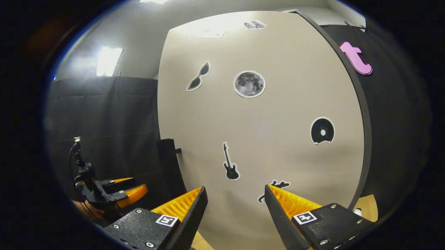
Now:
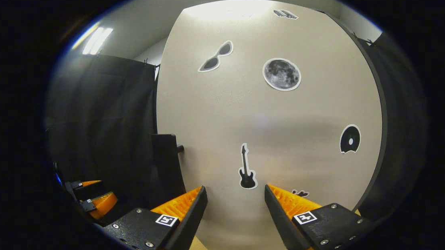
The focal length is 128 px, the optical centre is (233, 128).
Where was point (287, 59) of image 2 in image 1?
[253, 70]
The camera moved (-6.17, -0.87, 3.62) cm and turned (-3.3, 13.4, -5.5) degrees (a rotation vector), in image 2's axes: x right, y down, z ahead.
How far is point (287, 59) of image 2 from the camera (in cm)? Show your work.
Same point in image 1: (253, 70)
Lens distortion: too large to triangulate
Estimated depth ~ 12.6 cm
